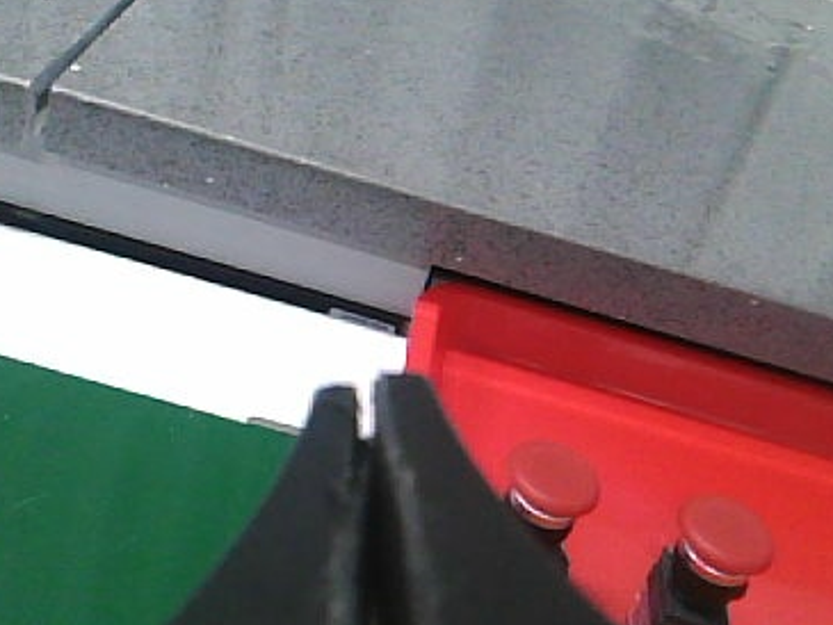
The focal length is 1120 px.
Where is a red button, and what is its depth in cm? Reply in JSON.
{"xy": [555, 482], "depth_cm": 45.1}
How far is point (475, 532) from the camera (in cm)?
8.3
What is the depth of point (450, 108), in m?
0.682
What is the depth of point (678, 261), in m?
0.587
